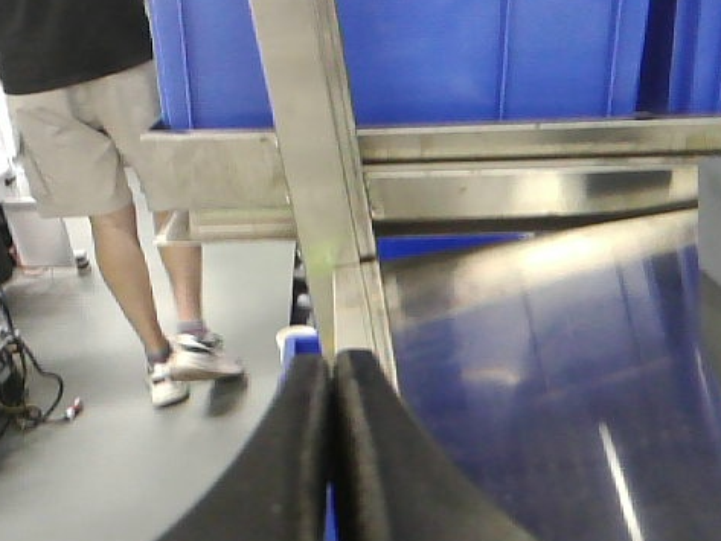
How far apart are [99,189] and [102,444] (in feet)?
2.11

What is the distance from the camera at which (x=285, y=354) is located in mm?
1138

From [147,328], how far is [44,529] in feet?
1.82

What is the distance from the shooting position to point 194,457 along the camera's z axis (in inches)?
71.02

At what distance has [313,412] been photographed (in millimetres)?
97

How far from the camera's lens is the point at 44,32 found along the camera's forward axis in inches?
59.99

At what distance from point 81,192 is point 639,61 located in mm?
1379

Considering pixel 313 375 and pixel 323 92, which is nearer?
pixel 313 375

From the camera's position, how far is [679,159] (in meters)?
0.66

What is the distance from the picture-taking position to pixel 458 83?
700mm

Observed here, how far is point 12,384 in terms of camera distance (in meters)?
1.98

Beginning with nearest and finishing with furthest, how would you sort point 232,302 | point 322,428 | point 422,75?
point 322,428 < point 422,75 < point 232,302

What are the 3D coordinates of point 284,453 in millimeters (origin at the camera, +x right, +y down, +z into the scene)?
(-9, 21, 87)

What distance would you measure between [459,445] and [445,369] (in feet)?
0.25

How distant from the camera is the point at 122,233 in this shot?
6.119ft

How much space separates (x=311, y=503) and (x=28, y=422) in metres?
2.16

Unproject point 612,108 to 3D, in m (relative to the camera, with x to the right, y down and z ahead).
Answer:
(0.238, -0.154, 0.718)

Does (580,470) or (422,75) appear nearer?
(580,470)

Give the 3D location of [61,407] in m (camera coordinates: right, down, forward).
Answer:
(-0.821, 0.376, 2.083)

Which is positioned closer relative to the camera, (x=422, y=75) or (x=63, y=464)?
(x=422, y=75)

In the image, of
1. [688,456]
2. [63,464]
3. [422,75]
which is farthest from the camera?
[63,464]

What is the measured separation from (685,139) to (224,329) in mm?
1860

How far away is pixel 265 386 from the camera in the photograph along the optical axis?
2.03m
